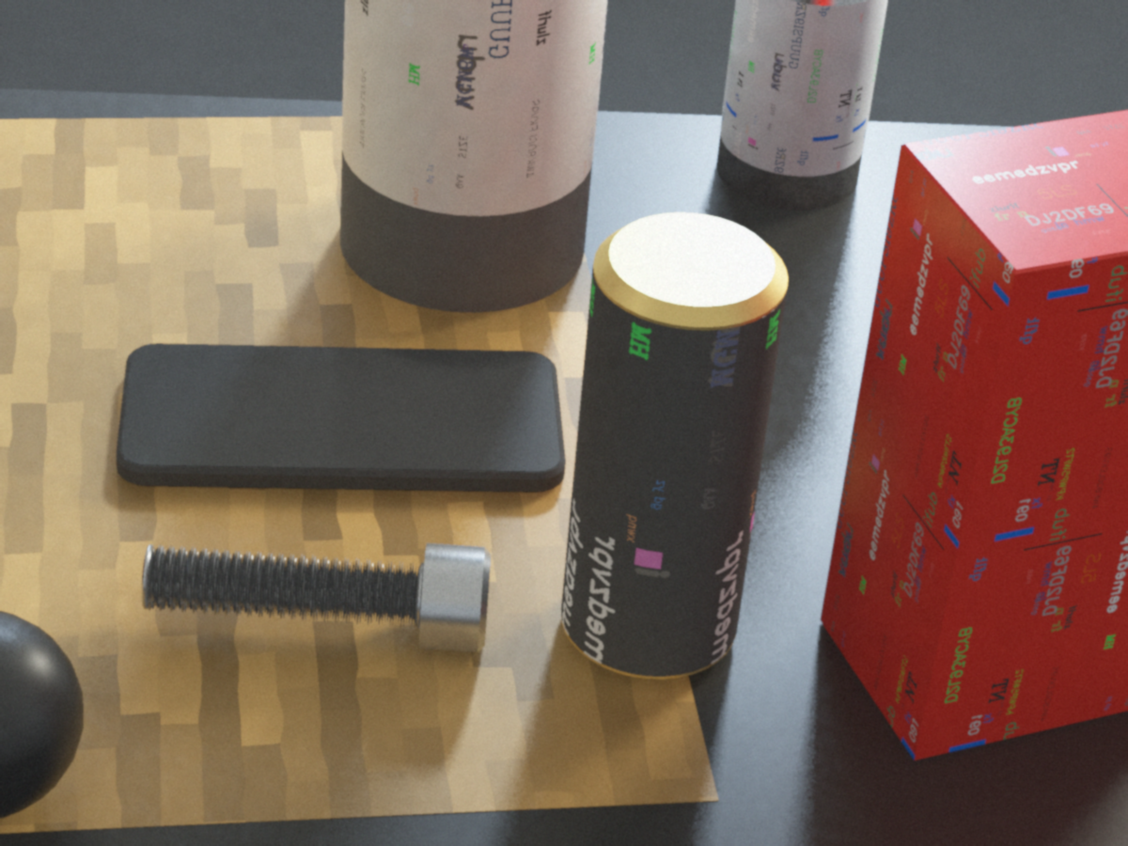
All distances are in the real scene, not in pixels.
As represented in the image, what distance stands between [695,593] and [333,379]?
174 millimetres

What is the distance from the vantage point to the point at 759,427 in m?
0.752

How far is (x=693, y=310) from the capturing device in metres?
0.716

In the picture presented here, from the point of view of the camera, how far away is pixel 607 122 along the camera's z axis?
1048 millimetres

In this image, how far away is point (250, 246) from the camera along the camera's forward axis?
0.963 m

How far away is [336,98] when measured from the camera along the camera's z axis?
268.6 centimetres

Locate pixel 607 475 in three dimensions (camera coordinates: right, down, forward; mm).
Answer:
(12, 15, 755)

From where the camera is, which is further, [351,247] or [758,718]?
[351,247]

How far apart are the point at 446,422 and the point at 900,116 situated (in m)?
1.923

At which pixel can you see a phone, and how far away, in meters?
(340,418), 0.874 meters

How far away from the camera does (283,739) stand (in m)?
0.767

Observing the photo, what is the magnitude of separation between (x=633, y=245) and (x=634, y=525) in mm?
80

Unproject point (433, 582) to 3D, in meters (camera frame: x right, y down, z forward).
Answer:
(-0.038, 0.046, 0.782)

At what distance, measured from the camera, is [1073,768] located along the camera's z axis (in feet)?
2.562

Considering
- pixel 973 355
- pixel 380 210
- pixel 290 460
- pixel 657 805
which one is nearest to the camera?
pixel 973 355

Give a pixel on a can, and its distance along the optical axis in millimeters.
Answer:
(670, 442), 739 millimeters

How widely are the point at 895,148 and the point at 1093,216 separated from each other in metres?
0.354

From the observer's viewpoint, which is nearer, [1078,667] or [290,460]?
[1078,667]

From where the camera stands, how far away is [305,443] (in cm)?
86.2
